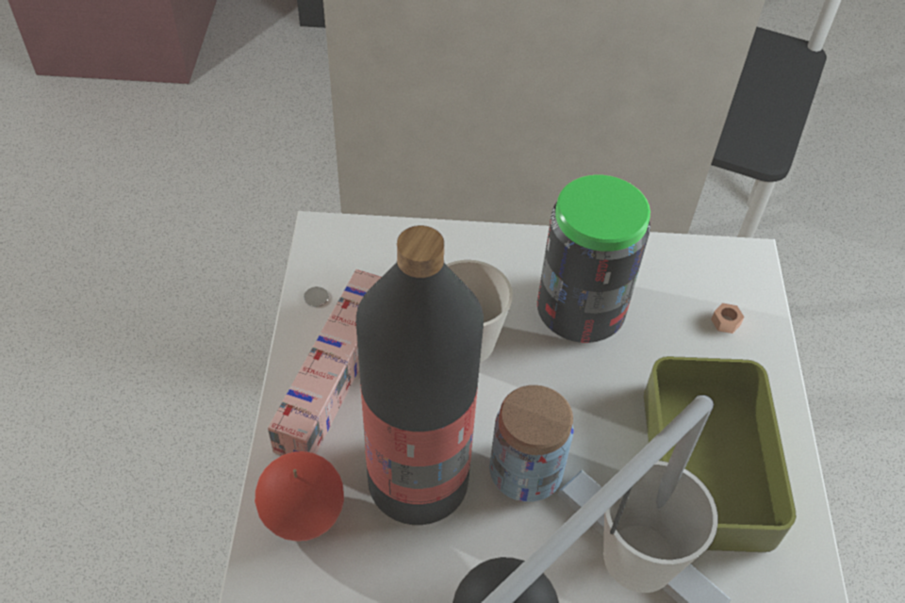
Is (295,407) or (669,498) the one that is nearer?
(669,498)

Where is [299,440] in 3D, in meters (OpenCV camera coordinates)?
(-0.130, 0.118, 0.829)

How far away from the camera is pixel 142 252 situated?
218.7 centimetres

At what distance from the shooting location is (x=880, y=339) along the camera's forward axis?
2.10 metres

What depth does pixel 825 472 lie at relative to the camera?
190.0 cm

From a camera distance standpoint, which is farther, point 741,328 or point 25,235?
point 25,235

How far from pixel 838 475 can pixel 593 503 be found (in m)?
1.48

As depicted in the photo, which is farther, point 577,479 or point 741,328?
point 741,328

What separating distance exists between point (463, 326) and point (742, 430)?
0.37 metres

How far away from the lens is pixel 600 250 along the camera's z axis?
0.84 m

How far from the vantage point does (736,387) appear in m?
0.92

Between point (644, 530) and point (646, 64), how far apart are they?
2.258 ft

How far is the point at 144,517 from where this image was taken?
5.895 feet

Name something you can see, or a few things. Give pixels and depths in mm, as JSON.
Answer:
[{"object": "jar", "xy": [531, 443], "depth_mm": 772}, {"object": "nut", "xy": [725, 323], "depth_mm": 955}]

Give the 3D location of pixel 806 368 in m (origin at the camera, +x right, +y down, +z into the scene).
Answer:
(0.740, 0.141, 2.050)

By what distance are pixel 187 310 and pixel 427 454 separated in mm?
1466

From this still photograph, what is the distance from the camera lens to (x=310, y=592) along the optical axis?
0.79 metres

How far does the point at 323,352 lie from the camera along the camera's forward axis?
34.71 inches
